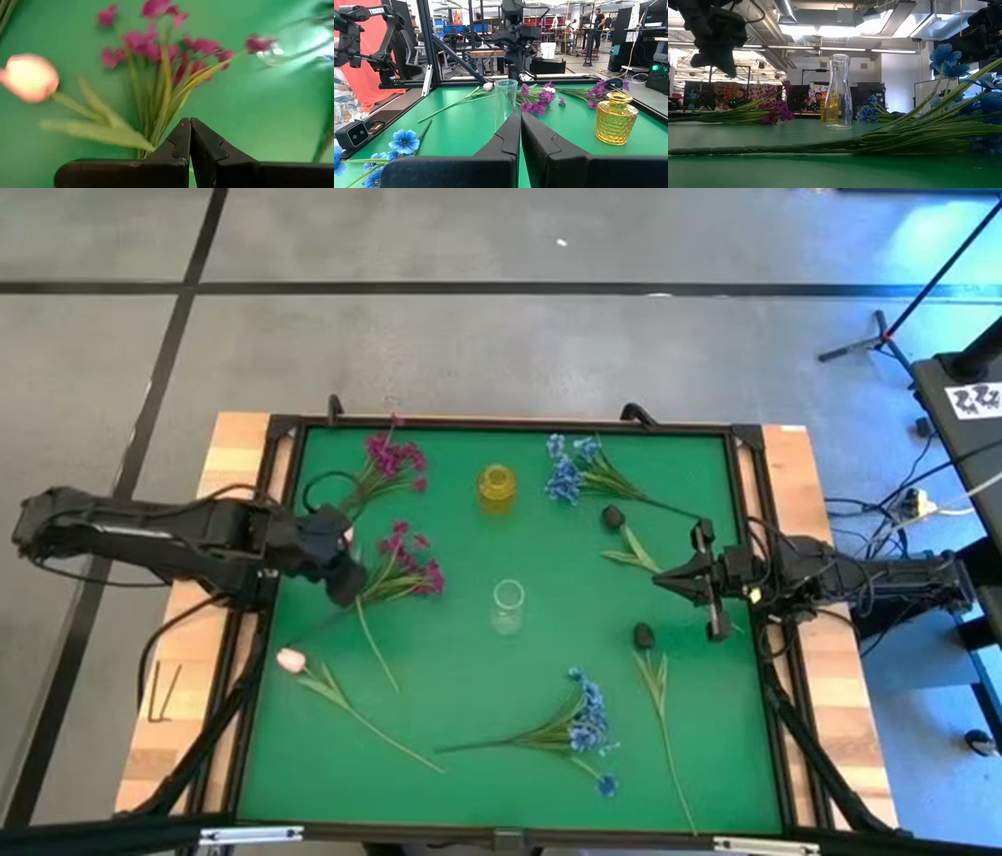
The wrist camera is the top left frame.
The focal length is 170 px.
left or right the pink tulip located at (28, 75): left
